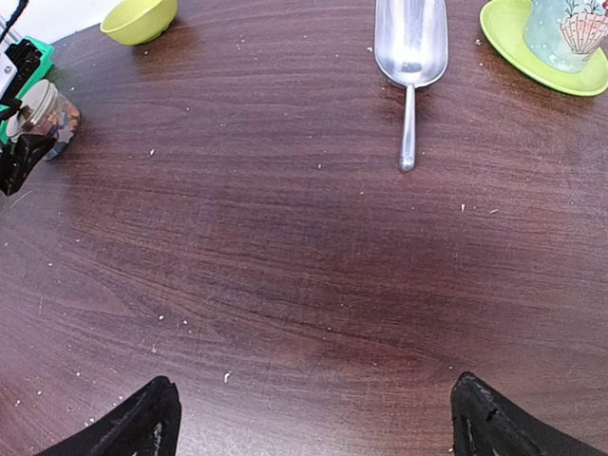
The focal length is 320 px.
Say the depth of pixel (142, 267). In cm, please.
About 23.1 centimetres.

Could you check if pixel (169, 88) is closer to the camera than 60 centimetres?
yes

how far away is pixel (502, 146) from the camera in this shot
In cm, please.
21.5 centimetres from the camera.

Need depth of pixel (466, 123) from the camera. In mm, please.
Somewhere near 226 millimetres.

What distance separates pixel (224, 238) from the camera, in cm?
It's 22.7 centimetres away.

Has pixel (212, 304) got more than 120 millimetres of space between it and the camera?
yes

